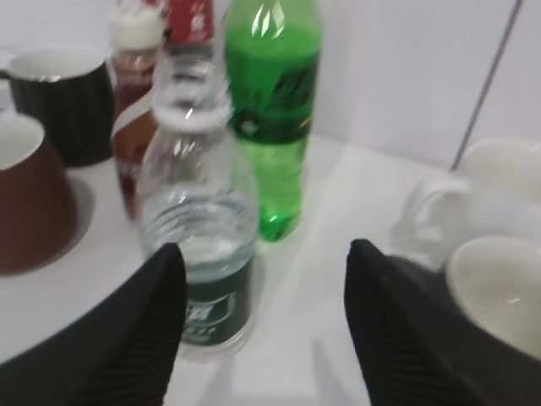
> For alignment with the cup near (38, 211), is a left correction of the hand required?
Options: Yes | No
Yes
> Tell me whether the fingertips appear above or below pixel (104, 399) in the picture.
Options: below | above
above
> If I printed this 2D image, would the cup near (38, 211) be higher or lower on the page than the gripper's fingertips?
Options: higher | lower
higher
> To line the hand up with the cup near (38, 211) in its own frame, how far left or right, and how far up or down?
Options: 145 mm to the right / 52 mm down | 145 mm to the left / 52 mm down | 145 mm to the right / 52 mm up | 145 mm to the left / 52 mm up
145 mm to the left / 52 mm down
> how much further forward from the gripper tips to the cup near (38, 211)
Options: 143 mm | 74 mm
143 mm
